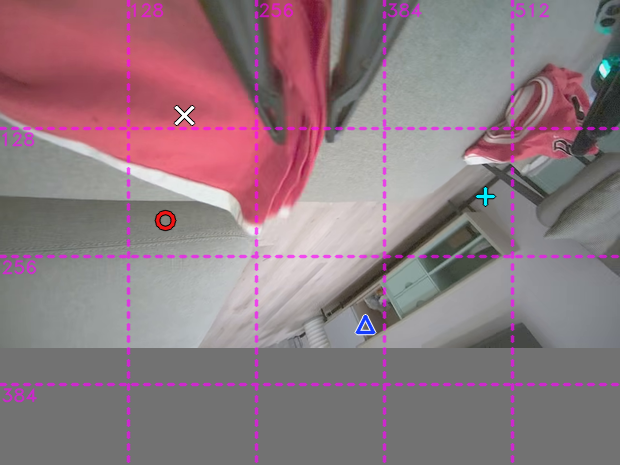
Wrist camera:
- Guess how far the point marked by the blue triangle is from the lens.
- About 231 cm
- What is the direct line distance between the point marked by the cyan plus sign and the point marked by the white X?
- About 239 cm
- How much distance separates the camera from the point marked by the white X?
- About 17 cm
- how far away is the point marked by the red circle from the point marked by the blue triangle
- About 260 cm
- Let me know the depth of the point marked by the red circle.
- About 37 cm
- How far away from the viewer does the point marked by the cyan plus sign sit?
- About 195 cm
